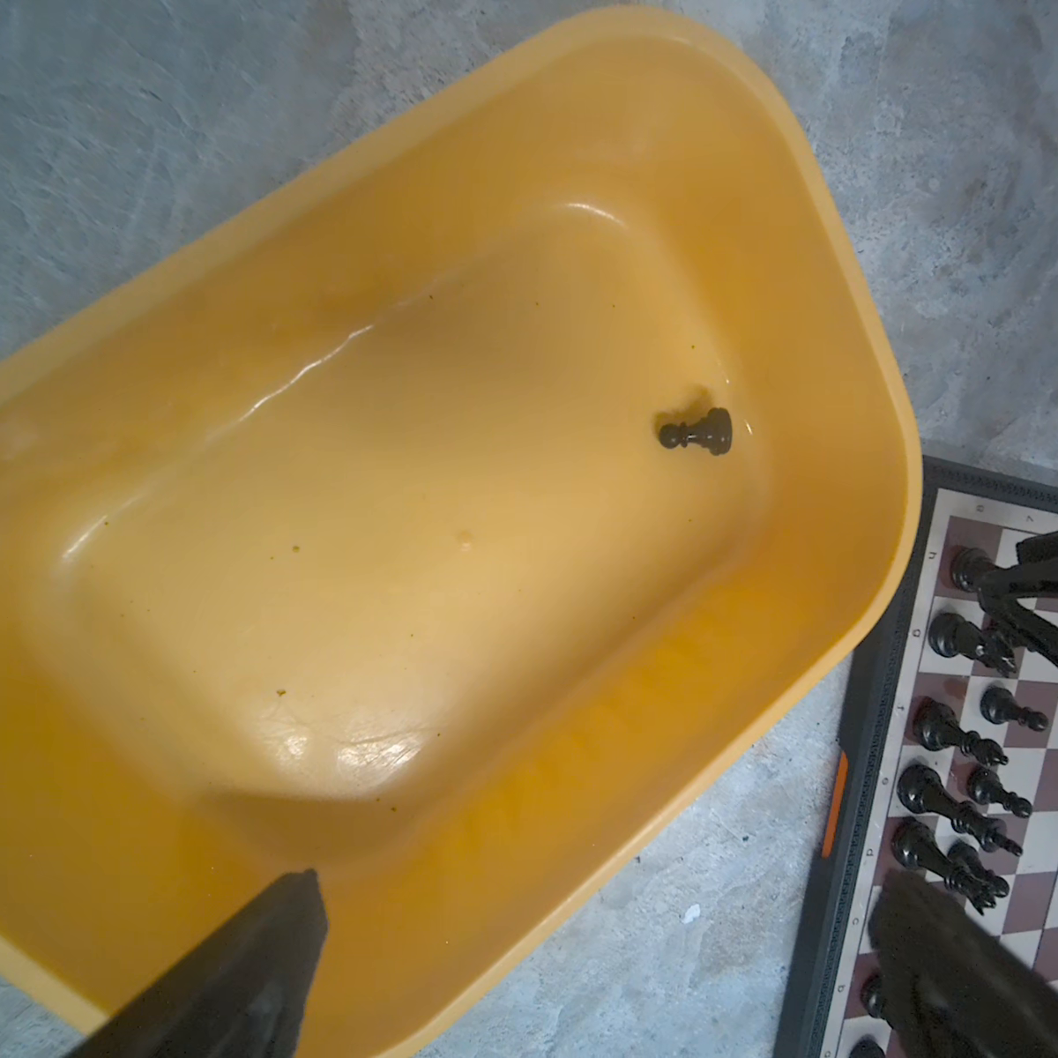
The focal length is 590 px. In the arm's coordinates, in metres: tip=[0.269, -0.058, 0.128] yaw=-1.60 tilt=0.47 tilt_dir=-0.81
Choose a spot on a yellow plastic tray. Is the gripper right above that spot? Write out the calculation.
Yellow plastic tray: pixel (289, 582)
Going straight down, the gripper lands at: (475, 676)
Gap right in the picture ≈ -0.055 m
Gap up in the picture ≈ 0.034 m
Picture right, in the arm's axes = (cos(yaw), sin(yaw)) = (cos(-1.60), sin(-1.60)) = (-0.029, -1.000)
Picture up, in the arm's axes = (-sin(yaw), cos(yaw)) = (1.000, -0.029)
Move = gap right * picture right + gap up * picture up = -0.055 * (-0.029, -1.000) + 0.034 * (1.000, -0.029) = (0.036, 0.054) m
New position = tip + move = (0.269, -0.058) + (0.036, 0.054) = (0.305, -0.004) m
Distance to move = sqrt(0.036^2 + 0.054^2) = 0.065 m
Lined up (within 0.02 m)? 0.065 >= 0.02, so no
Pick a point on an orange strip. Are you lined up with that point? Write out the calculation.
Orange strip: pixel (842, 751)
Going straight down, the gripper lands at: (475, 676)
Gap right in the picture ≈ 0.161 m
Gap up in the picture ≈ -0.049 m
Picture right, in the arm's axes = (cos(yaw), sin(yaw)) = (cos(-1.60), sin(-1.60)) = (-0.029, -1.000)
Picture up, in the arm's axes = (-sin(yaw), cos(yaw)) = (1.000, -0.029)
Move = gap right * picture right + gap up * picture up = 0.161 * (-0.029, -1.000) + (-0.049) * (1.000, -0.029) = (-0.054, -0.160) m
New position = tip + move = (0.269, -0.058) + (-0.054, -0.160) = (0.215, -0.218) m
Distance to move = sqrt((-0.054)^2 + (-0.160)^2) = 0.169 m
Lined up (within 0.02 m)? 0.169 >= 0.02, so no
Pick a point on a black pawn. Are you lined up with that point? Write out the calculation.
Black pawn: pixel (1001, 707)
Going straight down, the gripper lands at: (475, 676)
Gap right in the picture ≈ 0.230 m
Gap up in the picture ≈ -0.032 m
Picture right, in the arm's axes = (cos(yaw), sin(yaw)) = (cos(-1.60), sin(-1.60)) = (-0.029, -1.000)
Picture up, in the arm's axes = (-sin(yaw), cos(yaw)) = (1.000, -0.029)
Move = gap right * picture right + gap up * picture up = 0.230 * (-0.029, -1.000) + (-0.032) * (1.000, -0.029) = (-0.039, -0.229) m
New position = tip + move = (0.269, -0.058) + (-0.039, -0.229) = (0.230, -0.287) m
Distance to move = sqrt((-0.039)^2 + (-0.229)^2) = 0.232 m
Lined up (within 0.02 m)? 0.232 >= 0.02, so no
